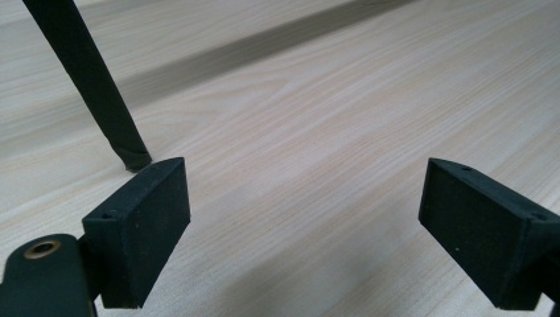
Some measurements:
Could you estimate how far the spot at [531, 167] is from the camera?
Around 15.1 centimeters.

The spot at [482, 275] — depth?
It's roughly 7.0 centimeters from the lens.

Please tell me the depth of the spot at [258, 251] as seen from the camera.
Roughly 12.8 centimeters from the viewpoint.

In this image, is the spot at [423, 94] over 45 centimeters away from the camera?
no

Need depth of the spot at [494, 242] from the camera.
Around 6.7 centimeters.

